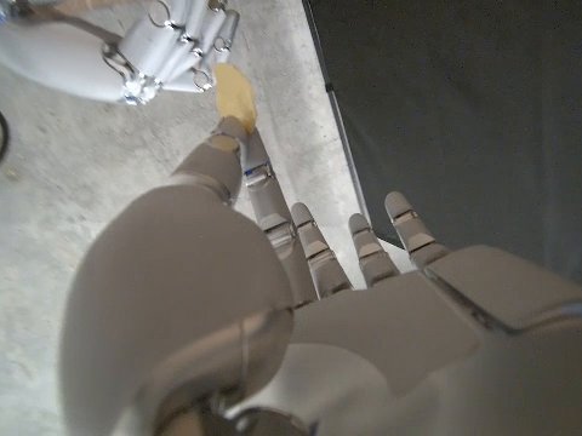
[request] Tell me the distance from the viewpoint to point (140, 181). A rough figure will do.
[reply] 75 cm
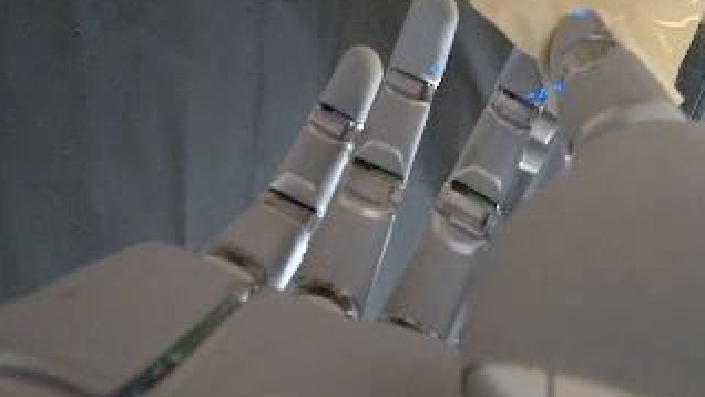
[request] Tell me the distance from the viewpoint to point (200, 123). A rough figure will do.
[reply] 70 cm
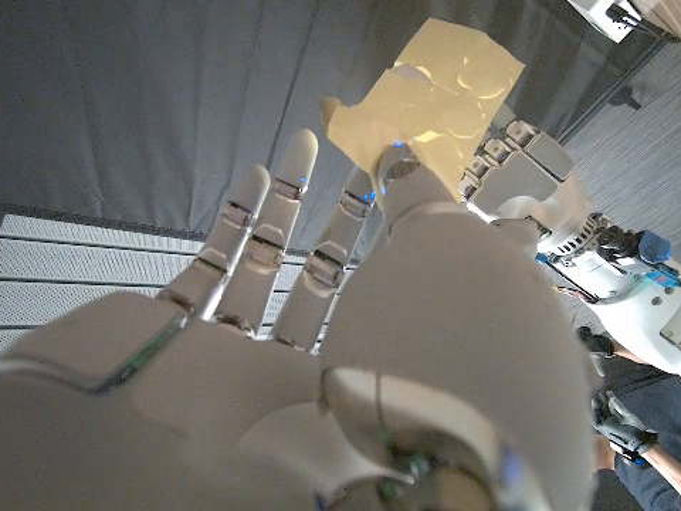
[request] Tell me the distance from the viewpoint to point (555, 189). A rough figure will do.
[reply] 32 cm
